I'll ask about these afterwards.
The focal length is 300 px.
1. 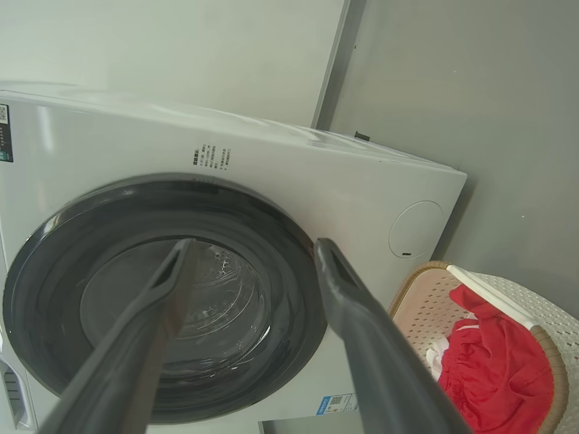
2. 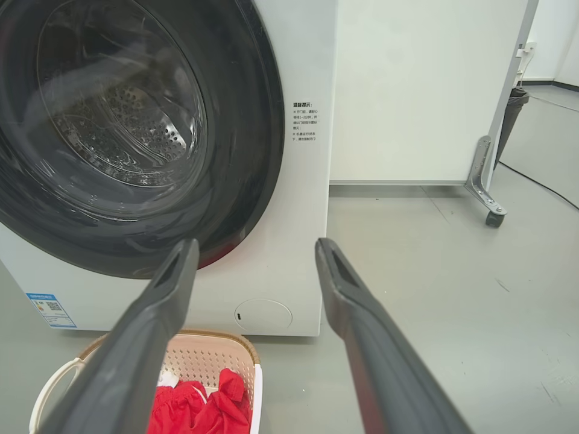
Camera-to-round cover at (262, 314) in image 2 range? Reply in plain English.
The camera sees the round cover at (262, 314) in image 2 at a depth of 543 mm.

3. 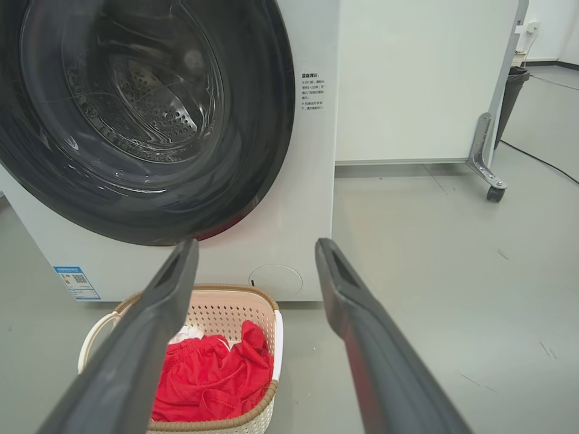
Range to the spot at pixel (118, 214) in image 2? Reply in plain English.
The spot at pixel (118, 214) in image 2 is at a depth of 434 mm.

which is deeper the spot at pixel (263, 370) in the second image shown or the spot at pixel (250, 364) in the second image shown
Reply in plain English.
Of the two, the spot at pixel (263, 370) in the second image shown and the spot at pixel (250, 364) in the second image shown, the farther is the spot at pixel (263, 370) in the second image shown.

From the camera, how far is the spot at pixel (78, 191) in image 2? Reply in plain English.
The estimated depth of the spot at pixel (78, 191) in image 2 from the camera is 438 mm.

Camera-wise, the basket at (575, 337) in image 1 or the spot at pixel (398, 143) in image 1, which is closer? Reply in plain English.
Checking the basket at (575, 337) in image 1 against the spot at pixel (398, 143) in image 1, the one with less depth is the basket at (575, 337) in image 1.

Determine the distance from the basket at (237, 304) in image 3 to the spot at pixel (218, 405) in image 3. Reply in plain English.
The straight-line distance between the basket at (237, 304) in image 3 and the spot at pixel (218, 405) in image 3 is 167 mm.

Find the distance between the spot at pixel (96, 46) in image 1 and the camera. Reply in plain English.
The depth of the spot at pixel (96, 46) in image 1 is 833 mm.

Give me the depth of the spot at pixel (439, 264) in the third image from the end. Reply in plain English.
From where the picture was taken, the spot at pixel (439, 264) in the third image from the end is about 389 mm away.

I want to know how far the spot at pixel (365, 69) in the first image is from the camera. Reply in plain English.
The estimated depth of the spot at pixel (365, 69) in the first image from the camera is 971 mm.

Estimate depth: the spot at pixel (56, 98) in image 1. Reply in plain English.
The spot at pixel (56, 98) in image 1 appears at a camera distance of 332 mm.

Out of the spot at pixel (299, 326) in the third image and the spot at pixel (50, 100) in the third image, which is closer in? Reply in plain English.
Between the spot at pixel (299, 326) in the third image and the spot at pixel (50, 100) in the third image, the one that comes first in depth is the spot at pixel (50, 100) in the third image.

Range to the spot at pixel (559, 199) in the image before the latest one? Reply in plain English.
The distance between the camera and the spot at pixel (559, 199) in the image before the latest one comes out to 1136 mm.

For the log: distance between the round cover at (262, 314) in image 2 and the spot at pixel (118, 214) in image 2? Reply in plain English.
The actual distance between the round cover at (262, 314) in image 2 and the spot at pixel (118, 214) in image 2 is close to 301 mm.

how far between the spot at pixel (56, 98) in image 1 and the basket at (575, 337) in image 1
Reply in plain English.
The direct distance between the spot at pixel (56, 98) in image 1 and the basket at (575, 337) in image 1 works out to 607 mm.

